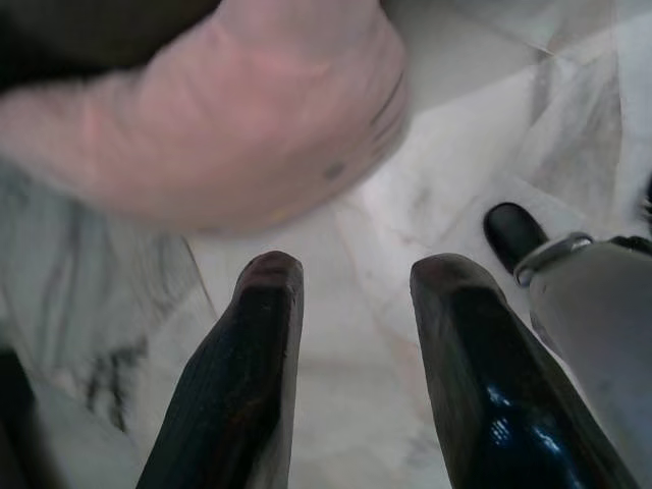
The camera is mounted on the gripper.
The spot at pixel (239, 16) sits 34.2cm from the camera.
The direct distance between the spot at pixel (469, 179) and the spot at pixel (497, 198) works out to 5.0cm.
The spot at pixel (370, 124) has a depth from the camera of 49.7cm.
Relative to the camera, the spot at pixel (497, 198) sits at a depth of 61.3cm.
